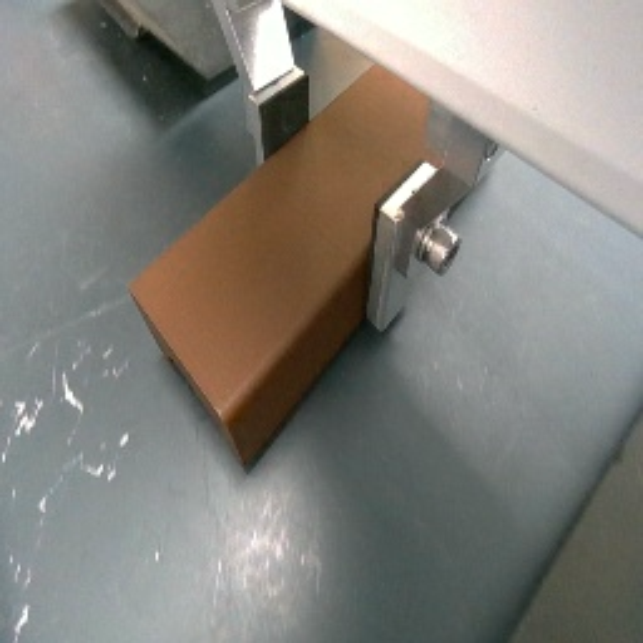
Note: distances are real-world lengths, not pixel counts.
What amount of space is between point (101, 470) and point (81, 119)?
14.3cm

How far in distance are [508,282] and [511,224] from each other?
24mm

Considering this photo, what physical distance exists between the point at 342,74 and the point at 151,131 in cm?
10.1

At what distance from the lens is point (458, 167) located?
3.90 inches

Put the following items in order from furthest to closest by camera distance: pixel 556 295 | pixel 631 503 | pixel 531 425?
pixel 556 295 → pixel 531 425 → pixel 631 503

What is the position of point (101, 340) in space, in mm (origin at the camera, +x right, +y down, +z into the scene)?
(-79, 5, 144)

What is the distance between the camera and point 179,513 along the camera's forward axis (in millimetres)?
119

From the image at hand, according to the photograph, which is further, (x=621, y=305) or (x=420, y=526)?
(x=621, y=305)

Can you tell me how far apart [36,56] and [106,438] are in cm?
19.0

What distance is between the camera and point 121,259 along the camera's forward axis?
0.524 ft

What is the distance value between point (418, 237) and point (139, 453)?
101 millimetres

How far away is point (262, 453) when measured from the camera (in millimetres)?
127

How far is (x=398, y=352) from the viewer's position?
5.53 inches

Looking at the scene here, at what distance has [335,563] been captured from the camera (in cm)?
11.3

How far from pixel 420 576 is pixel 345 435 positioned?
0.123 ft

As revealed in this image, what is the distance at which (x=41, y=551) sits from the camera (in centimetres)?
11.5

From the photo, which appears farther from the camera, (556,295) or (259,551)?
(556,295)

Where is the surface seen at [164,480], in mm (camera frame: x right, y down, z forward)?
(-47, 38, 123)

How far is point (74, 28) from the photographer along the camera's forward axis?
0.756ft

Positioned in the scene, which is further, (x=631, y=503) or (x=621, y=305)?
(x=621, y=305)

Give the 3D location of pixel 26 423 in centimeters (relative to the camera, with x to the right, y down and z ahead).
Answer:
(-9.8, 2.6, 13.2)

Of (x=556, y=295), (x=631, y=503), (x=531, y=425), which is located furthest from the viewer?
(x=556, y=295)

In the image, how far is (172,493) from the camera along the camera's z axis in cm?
12.2
